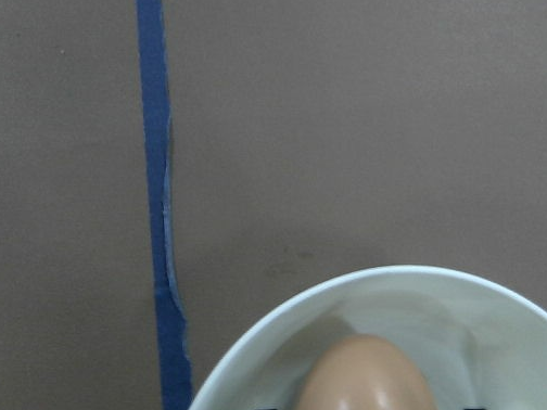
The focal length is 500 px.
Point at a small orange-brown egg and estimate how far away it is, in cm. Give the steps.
Position in the image: (367, 381)
Endpoints: (307, 377), (423, 377)
Apparent size = 423 − 307 = 116 px
True size ≈ 3.6 cm
Depth = focal length × true size / apparent size = 500 × 3.6 / 116 = 15.5 cm
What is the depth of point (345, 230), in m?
0.184
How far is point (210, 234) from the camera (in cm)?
18.0
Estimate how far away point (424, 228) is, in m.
0.187
